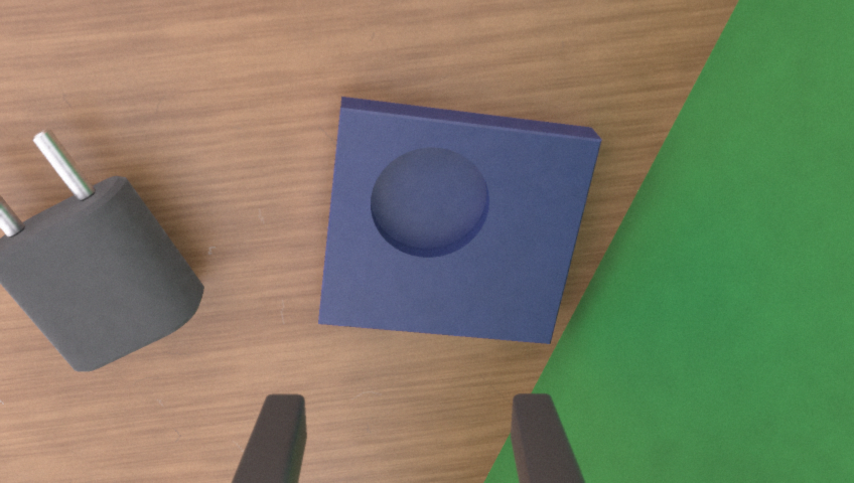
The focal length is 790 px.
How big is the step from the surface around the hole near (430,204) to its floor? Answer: 0.2 inches.
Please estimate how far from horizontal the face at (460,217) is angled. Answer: 0 deg.
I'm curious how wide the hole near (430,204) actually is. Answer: 1.1 inches.
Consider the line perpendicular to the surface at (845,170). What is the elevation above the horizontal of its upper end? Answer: 0 deg.
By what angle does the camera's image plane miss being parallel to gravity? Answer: 64 deg.
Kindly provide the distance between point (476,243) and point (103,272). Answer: 3.3 inches.
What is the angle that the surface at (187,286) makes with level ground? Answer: 86 deg.
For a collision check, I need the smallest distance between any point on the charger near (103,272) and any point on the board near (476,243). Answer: 1.1 inches.
